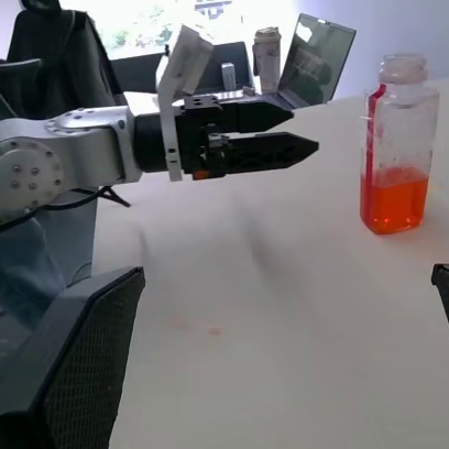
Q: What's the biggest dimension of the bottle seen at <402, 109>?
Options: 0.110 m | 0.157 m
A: 0.157 m
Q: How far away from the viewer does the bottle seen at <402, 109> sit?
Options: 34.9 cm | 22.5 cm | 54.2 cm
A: 34.9 cm
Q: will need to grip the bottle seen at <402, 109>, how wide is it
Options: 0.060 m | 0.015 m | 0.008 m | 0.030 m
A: 0.060 m
